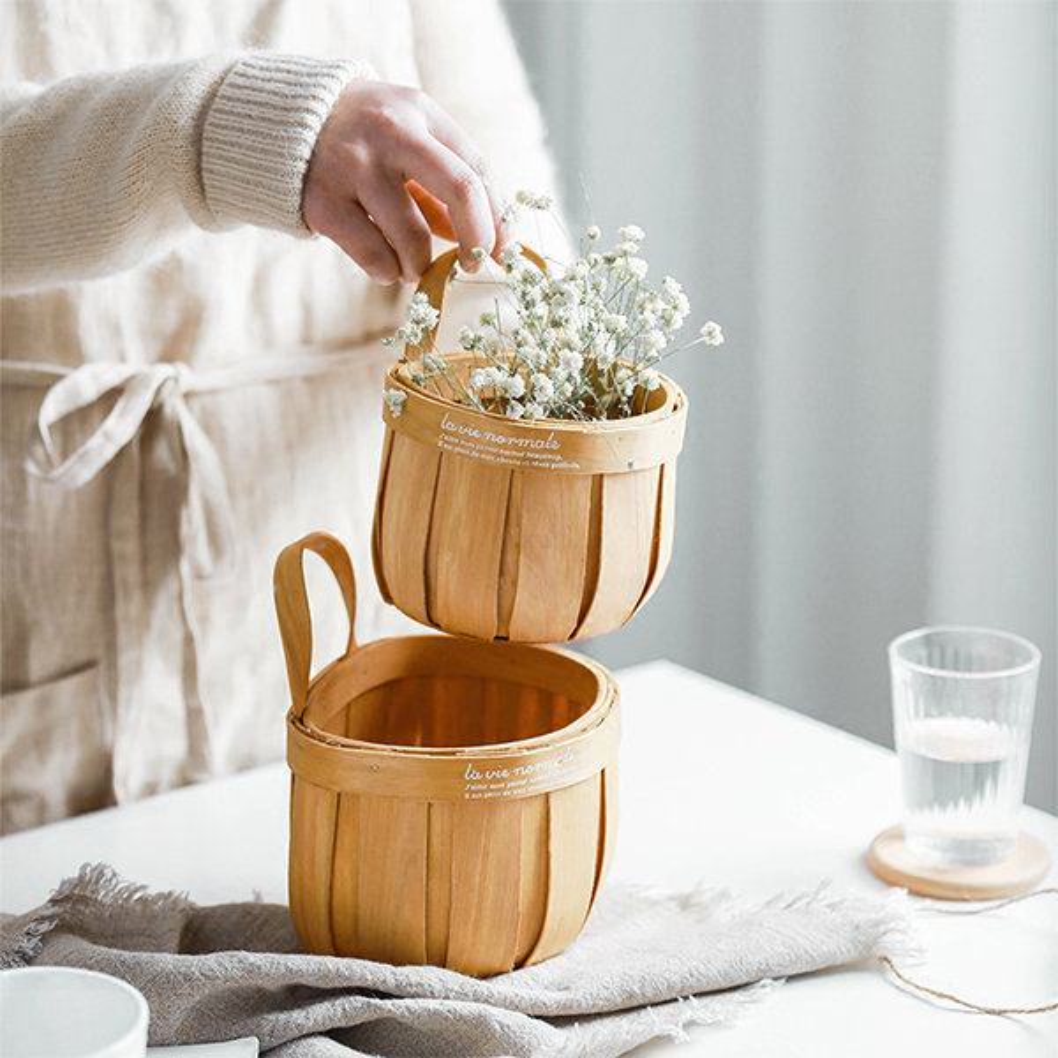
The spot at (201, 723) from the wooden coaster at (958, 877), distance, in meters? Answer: 0.425m
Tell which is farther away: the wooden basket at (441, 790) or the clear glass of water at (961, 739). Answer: the clear glass of water
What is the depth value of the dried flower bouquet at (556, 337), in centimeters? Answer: 102.5cm
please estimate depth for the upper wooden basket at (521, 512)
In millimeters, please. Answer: 1017mm
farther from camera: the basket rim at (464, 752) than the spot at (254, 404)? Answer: nope
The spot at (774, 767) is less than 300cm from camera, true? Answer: yep
